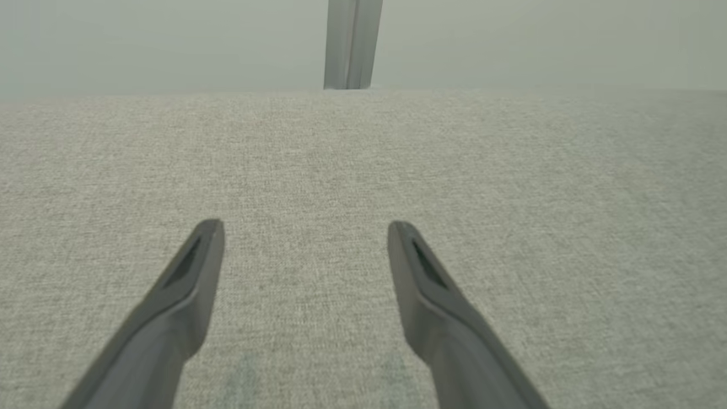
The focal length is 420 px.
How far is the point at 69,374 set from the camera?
0.12 m

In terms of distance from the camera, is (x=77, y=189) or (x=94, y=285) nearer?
(x=94, y=285)

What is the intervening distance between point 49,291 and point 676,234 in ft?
0.89

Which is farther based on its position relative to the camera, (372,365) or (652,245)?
(652,245)

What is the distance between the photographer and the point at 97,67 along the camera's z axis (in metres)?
0.54

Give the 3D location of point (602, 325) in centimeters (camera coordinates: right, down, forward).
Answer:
(8.6, 4.4, 16.1)

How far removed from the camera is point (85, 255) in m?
0.15

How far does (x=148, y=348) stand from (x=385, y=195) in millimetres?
154

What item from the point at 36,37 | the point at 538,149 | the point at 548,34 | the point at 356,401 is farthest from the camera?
the point at 548,34

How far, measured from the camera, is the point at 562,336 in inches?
6.07

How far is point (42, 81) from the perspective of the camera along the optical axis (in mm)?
525

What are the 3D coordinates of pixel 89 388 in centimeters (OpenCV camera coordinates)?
(-4.1, 2.8, 5.6)

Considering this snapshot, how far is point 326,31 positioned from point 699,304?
21.84 inches

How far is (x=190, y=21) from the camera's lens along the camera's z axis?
0.54 m

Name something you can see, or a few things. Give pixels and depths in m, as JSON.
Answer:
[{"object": "grey post", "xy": [353, 7], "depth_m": 0.599}]

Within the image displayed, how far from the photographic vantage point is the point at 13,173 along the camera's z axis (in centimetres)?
19.2

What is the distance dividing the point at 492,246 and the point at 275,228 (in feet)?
0.31

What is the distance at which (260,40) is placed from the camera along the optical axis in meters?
0.59
